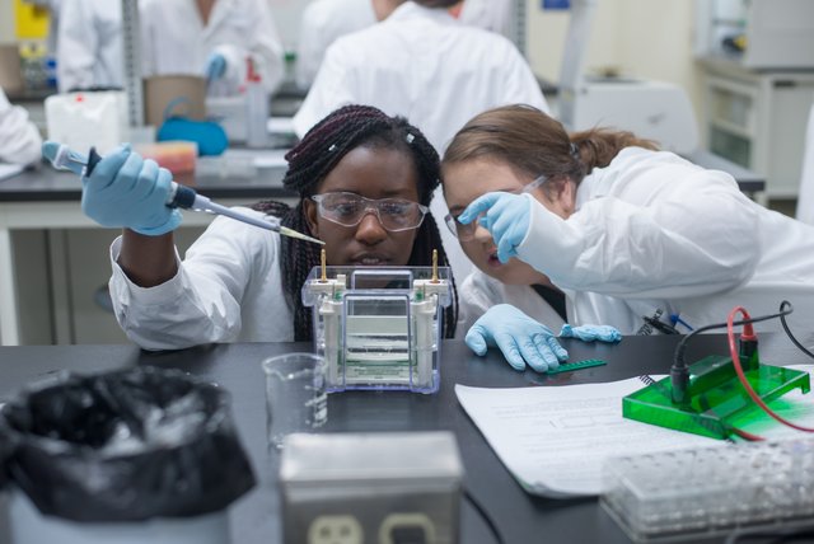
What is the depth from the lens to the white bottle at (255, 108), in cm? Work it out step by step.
Opposite edges: (252, 59), (257, 147)
Physical size across the line of sight ≈ 29.8 cm
Apparent size = √((257 - 252)² + (147 - 59)²) = 88 px
Focal length ≈ 960 px
Distance = focal length · physical size / apparent size = 960 · 29.8 / 88 = 325.1 cm
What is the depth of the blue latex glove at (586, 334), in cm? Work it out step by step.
Opposite edges: (559, 332), (622, 335)
Physical size across the line of sight ≈ 8.9 cm
Apparent size = √((622 - 559)² + (335 - 332)²) = 63 px
Distance = focal length · physical size / apparent size = 960 · 8.9 / 63 = 135.6 cm
